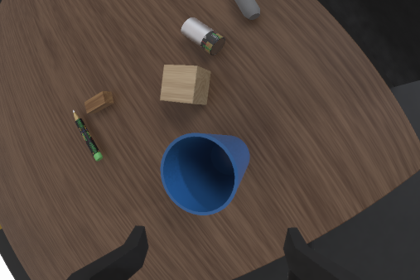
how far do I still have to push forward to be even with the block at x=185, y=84 170 millimetres
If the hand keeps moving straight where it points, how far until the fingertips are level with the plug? 190 millimetres
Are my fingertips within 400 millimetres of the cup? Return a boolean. true
